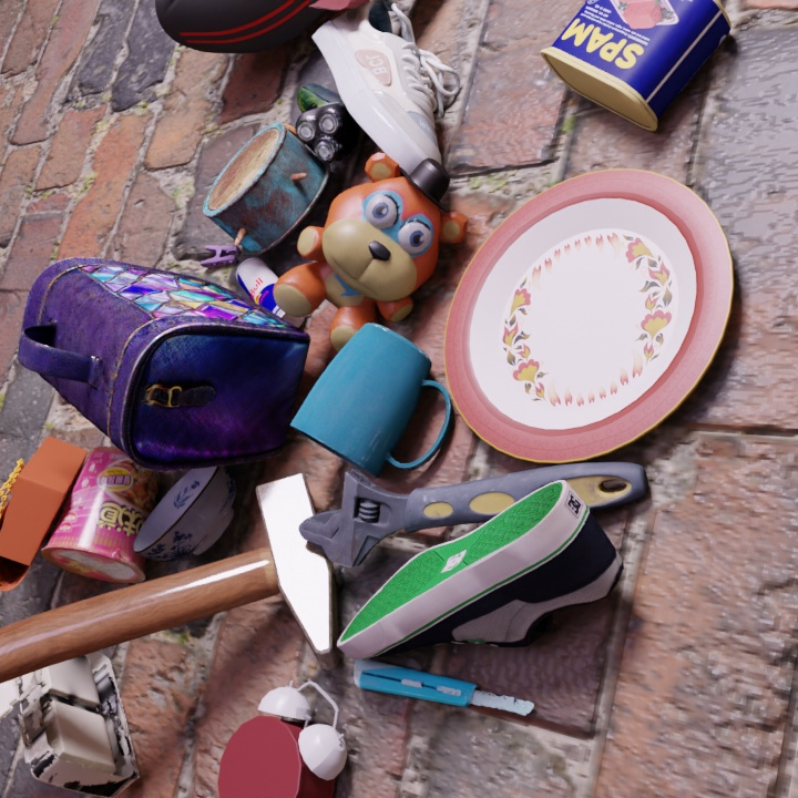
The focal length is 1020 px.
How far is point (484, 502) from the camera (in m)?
0.718
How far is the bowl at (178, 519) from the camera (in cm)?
89.7
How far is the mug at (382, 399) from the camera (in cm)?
80.3
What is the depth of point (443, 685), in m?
0.708
